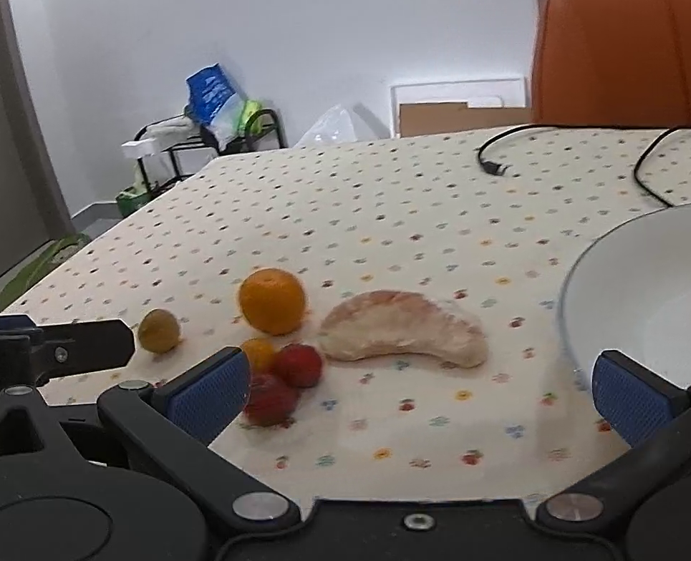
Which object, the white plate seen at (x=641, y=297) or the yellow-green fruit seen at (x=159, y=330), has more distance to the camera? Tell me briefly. The yellow-green fruit, I'd say.
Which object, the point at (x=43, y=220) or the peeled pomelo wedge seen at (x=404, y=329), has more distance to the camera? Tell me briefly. The point at (x=43, y=220), I'd say.
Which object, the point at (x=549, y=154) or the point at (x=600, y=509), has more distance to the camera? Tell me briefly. The point at (x=549, y=154), I'd say.
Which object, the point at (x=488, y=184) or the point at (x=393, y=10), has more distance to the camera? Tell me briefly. The point at (x=393, y=10), I'd say.
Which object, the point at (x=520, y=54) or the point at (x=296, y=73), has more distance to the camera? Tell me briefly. The point at (x=296, y=73), I'd say.
